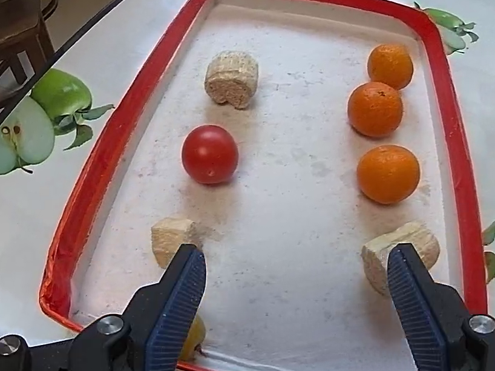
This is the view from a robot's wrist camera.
- Would you say the red tomato at (211, 157) is wider than 3 inches? Answer yes or no.
- No
- what depth is the red-rimmed white rectangular tray at (291, 313) at
Round it. Reply in plain English.
- I'd estimate 7 inches.
